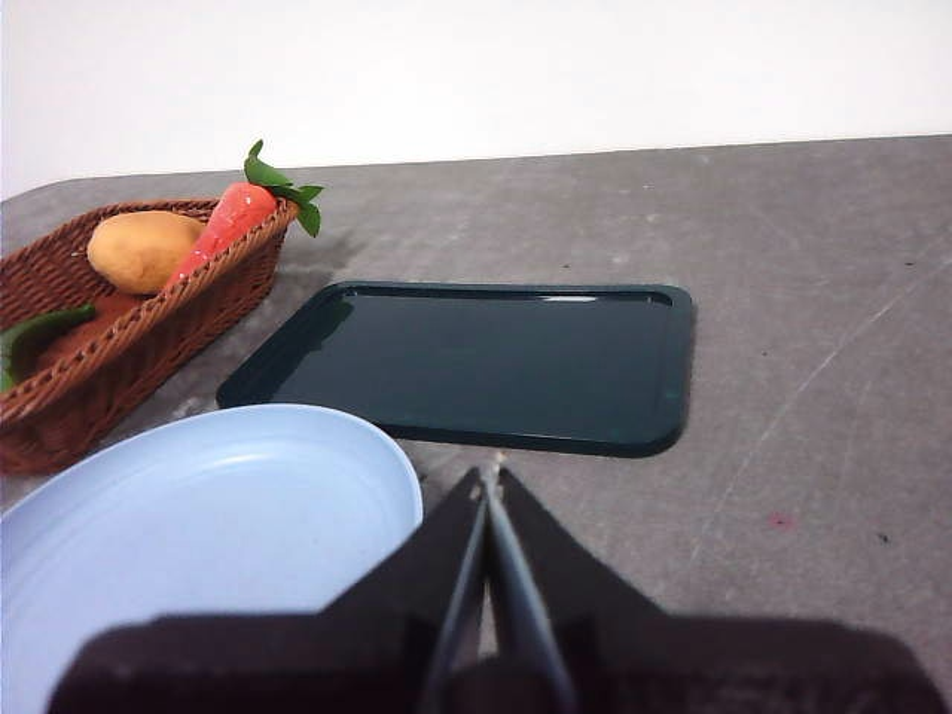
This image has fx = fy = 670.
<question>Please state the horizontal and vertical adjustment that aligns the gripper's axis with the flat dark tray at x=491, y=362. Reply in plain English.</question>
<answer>To center the flat dark tray at x=491, y=362 on the tool axis, the gripper moves 3 mm right and 74 mm down.</answer>
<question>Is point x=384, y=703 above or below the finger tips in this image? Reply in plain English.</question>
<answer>Point x=384, y=703 appears below the finger tips in the image.</answer>
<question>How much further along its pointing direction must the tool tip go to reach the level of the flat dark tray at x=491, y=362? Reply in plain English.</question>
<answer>251 mm or so.</answer>
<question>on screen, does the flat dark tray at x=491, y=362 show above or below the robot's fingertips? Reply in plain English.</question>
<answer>The flat dark tray at x=491, y=362 appears above the robot's fingertips in the picture.</answer>
